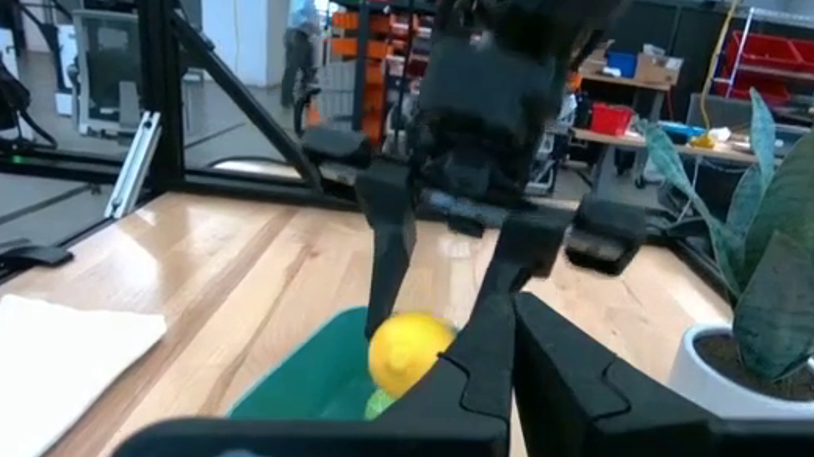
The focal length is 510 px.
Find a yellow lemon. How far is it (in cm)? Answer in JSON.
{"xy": [414, 335], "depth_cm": 22.0}
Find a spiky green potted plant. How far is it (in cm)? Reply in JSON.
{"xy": [789, 240], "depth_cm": 21.3}
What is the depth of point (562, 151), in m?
2.218
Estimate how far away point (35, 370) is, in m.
0.320
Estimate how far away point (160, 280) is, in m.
0.463
